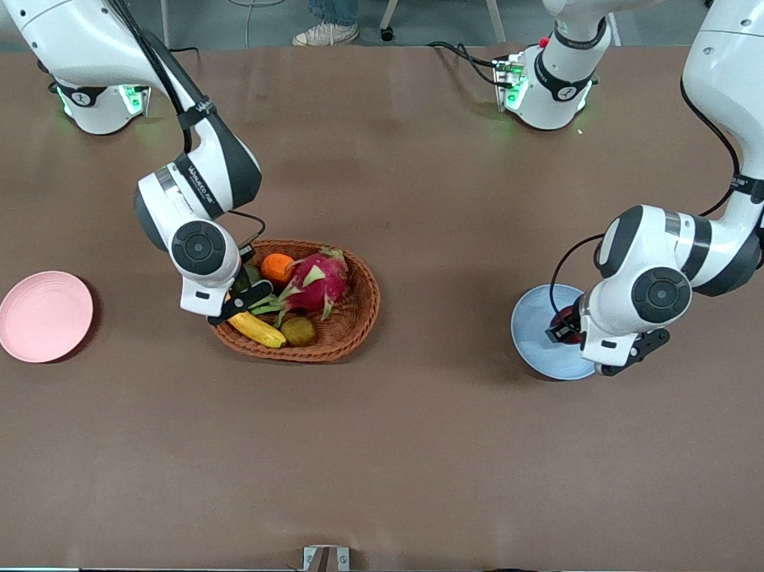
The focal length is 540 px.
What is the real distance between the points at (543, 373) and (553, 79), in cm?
62.4
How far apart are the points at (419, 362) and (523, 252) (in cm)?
34.1
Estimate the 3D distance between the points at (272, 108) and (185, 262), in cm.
73.3
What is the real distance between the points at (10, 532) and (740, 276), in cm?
122.6
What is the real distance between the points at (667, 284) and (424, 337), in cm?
49.7
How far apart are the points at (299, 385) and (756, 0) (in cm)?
86.4
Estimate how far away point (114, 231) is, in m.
1.203
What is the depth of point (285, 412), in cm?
106.1
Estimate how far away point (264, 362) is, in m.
1.087
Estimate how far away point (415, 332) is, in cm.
110.9
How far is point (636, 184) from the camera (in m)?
1.224
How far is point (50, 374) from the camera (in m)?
1.095
